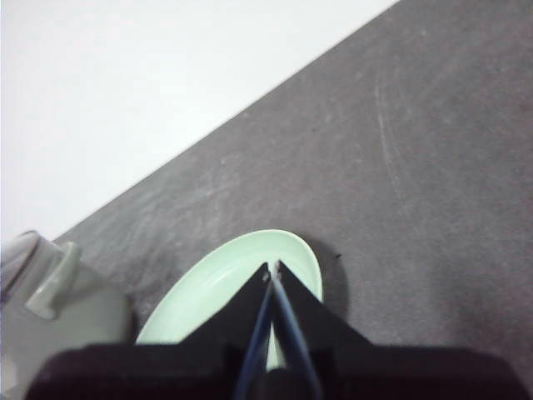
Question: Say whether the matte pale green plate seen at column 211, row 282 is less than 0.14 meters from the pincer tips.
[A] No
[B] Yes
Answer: A

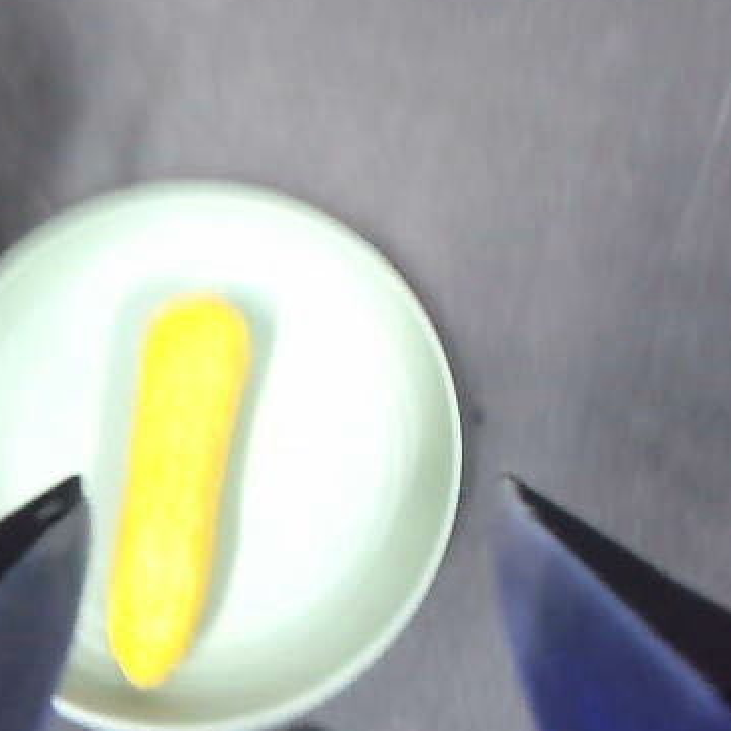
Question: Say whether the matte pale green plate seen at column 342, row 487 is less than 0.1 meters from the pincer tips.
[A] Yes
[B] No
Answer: B

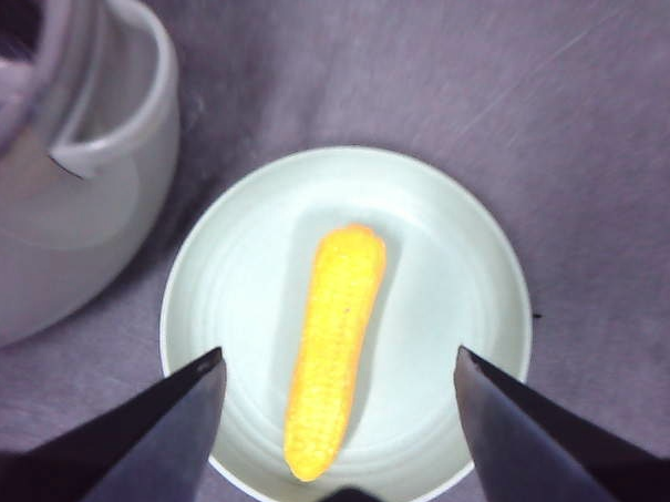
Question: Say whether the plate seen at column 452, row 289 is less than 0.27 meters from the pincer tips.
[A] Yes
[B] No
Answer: A

